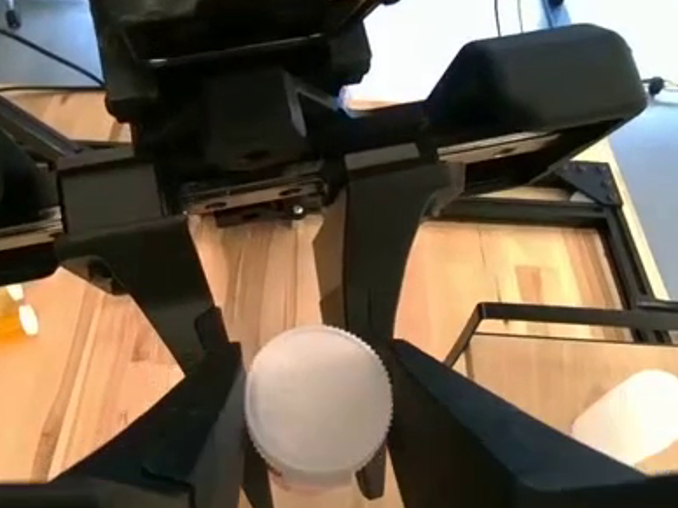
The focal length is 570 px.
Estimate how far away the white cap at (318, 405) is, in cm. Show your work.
Actual size ≈ 2.7 cm
Endpoints: (318, 325), (318, 489)
Size in the image = 489 − 325 = 164 px
Depth = focal length × actual size ÷ size in the image = 570 × 2.7 ÷ 164 = 9.4 cm
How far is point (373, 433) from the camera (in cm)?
9.3
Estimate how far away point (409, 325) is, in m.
0.519
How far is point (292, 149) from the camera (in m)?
0.121
